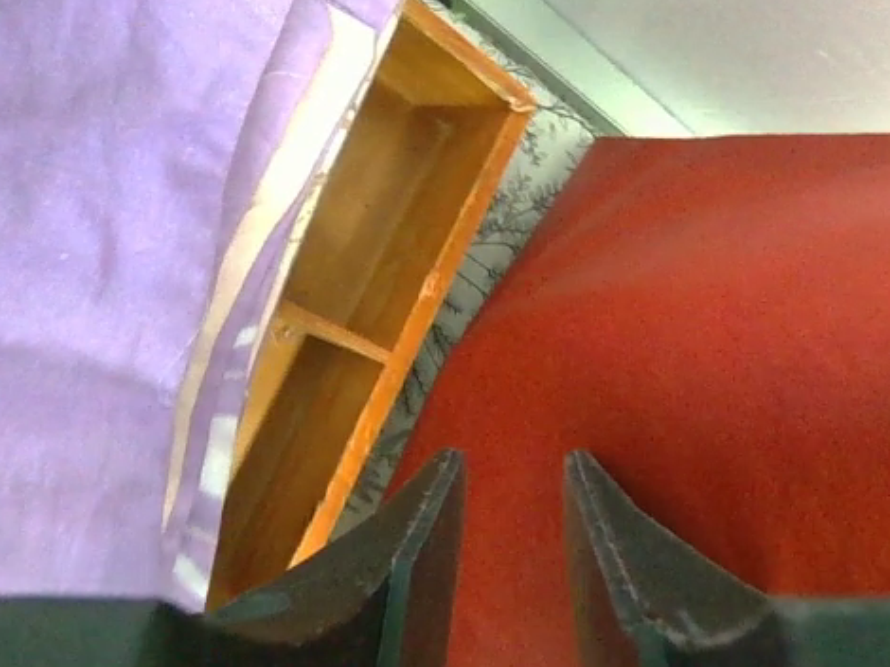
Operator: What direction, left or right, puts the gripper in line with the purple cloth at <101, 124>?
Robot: left
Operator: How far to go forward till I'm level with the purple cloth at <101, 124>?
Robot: I'd say 4.1 cm.
